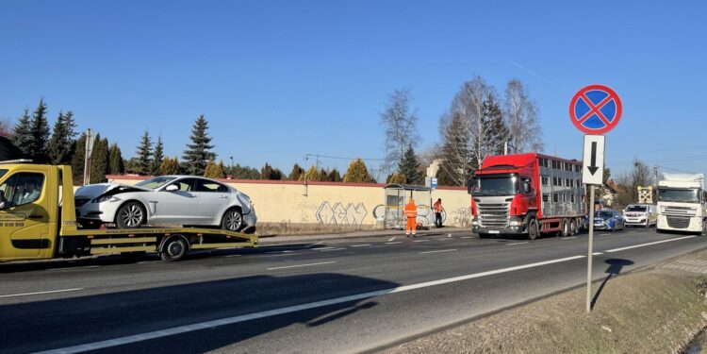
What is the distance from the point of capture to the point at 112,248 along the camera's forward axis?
463 inches

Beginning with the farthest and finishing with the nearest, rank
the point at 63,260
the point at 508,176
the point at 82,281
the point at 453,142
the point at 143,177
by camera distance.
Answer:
the point at 453,142, the point at 143,177, the point at 508,176, the point at 63,260, the point at 82,281

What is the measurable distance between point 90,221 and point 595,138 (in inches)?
420

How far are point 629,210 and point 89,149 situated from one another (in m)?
42.8

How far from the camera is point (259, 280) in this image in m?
9.93

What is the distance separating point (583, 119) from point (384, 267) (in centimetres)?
617

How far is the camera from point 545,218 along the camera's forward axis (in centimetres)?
2469

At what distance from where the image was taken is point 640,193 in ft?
212

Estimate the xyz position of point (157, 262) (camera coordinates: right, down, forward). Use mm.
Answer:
(-4783, 2098, 12906)

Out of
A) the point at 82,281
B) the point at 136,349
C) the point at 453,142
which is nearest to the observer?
the point at 136,349

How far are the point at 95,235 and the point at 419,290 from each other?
7152mm

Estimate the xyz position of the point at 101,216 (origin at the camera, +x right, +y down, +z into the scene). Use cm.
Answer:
(-575, 90, 1204)

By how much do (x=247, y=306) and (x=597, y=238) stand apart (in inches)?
908

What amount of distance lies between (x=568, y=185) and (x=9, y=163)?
2446cm

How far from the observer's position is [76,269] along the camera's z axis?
11547mm

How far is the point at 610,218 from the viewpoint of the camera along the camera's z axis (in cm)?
3553

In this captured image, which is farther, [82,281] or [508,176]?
[508,176]

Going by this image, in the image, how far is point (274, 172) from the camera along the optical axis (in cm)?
6838

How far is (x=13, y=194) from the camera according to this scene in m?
10.4

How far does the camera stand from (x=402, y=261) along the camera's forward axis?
1346 centimetres

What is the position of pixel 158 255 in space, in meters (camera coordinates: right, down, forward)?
(-5.43, 2.18, 14.73)

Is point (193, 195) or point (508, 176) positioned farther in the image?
point (508, 176)

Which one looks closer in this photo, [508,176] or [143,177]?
[508,176]
